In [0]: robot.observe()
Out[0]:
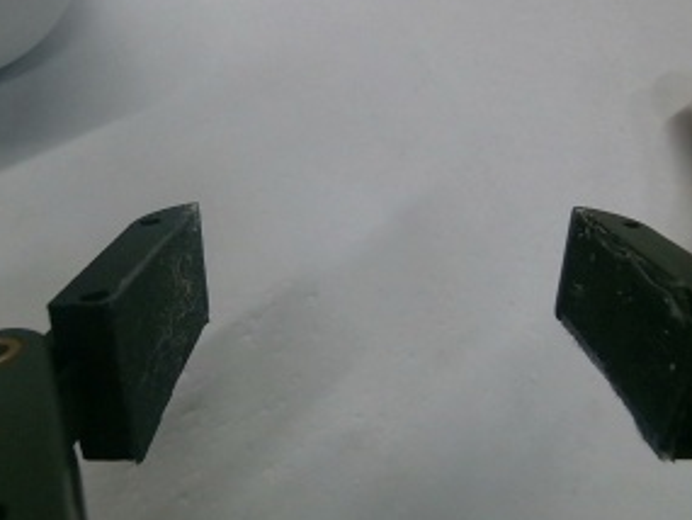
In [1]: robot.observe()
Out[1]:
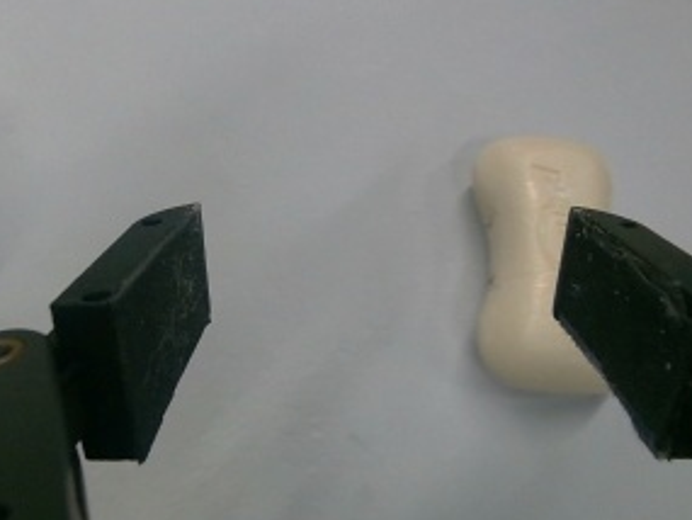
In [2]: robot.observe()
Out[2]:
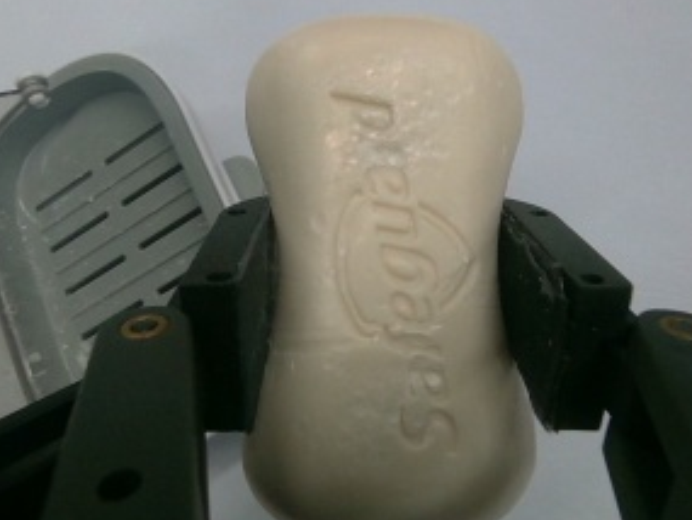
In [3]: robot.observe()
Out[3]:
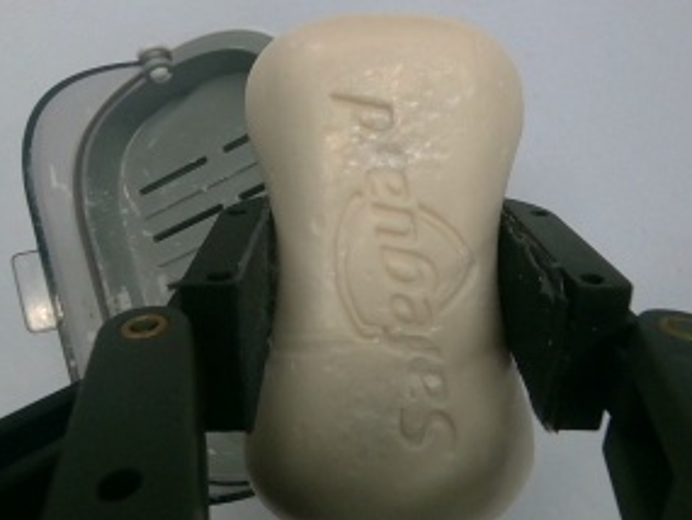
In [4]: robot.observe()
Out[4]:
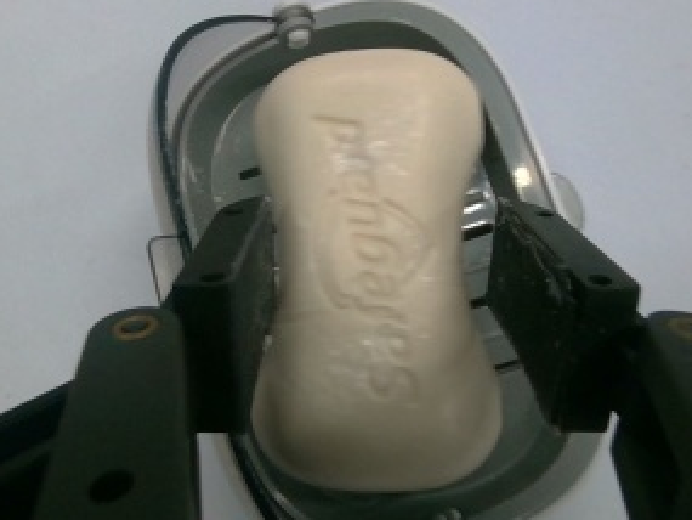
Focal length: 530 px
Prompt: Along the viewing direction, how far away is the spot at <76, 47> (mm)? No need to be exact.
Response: Close to 172 mm.

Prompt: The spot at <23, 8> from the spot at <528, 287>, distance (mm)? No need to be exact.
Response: roughly 185 mm

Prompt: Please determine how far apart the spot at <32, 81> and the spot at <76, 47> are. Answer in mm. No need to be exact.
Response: It's about 18 mm.

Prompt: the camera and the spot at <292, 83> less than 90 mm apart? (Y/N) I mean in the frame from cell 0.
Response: N

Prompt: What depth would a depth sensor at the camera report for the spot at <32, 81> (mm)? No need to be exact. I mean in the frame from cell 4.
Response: 170 mm.

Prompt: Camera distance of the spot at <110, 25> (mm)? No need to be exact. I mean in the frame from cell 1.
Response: Estimated at 234 mm.

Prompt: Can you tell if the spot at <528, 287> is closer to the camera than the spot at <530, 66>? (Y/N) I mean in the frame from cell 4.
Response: Y

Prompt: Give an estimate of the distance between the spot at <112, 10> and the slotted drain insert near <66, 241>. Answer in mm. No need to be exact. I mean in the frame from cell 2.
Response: Roughly 114 mm in a straight line.

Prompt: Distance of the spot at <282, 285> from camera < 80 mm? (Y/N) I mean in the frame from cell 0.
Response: N

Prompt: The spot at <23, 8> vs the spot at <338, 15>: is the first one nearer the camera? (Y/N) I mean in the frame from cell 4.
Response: N

